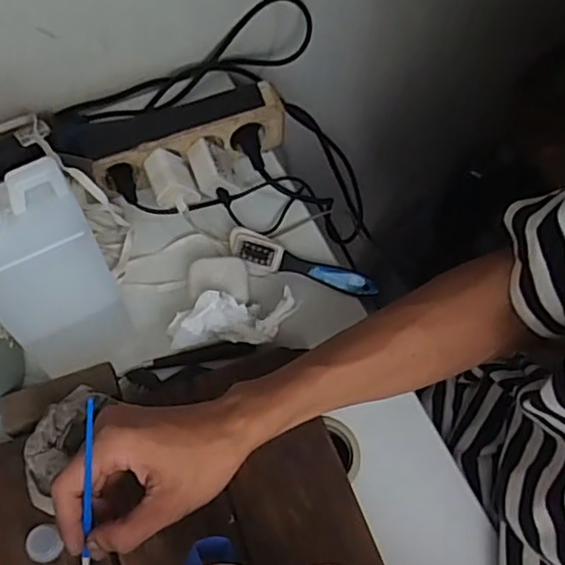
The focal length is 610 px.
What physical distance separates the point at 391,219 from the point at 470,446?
0.715 meters

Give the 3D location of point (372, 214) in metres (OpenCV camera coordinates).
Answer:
(0.168, -0.121, 1.196)

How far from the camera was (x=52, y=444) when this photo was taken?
1.394 feet

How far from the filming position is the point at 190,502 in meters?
0.363

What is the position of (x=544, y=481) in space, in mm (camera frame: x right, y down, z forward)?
(172, 132, 396)

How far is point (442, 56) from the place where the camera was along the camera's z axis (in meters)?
1.029

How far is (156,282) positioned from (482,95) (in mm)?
745

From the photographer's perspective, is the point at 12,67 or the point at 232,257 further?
the point at 12,67

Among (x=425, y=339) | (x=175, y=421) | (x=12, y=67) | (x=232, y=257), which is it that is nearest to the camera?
(x=175, y=421)

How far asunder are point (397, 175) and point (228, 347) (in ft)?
2.334

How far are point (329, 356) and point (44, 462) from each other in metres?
0.224

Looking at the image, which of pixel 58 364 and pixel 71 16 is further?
pixel 71 16

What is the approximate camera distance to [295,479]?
1.474ft

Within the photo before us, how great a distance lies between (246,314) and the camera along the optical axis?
0.530 m

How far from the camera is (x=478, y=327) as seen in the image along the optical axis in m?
0.440

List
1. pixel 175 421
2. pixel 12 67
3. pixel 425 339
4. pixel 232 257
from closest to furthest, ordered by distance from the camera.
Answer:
pixel 175 421
pixel 425 339
pixel 232 257
pixel 12 67

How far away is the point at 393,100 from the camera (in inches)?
42.34

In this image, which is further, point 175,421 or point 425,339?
point 425,339

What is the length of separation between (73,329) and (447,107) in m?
0.834

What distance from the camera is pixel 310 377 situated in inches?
16.07

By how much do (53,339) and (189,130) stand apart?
25.1 centimetres

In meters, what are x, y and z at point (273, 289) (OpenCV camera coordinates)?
(-0.010, 0.010, 0.585)

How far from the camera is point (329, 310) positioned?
0.577m
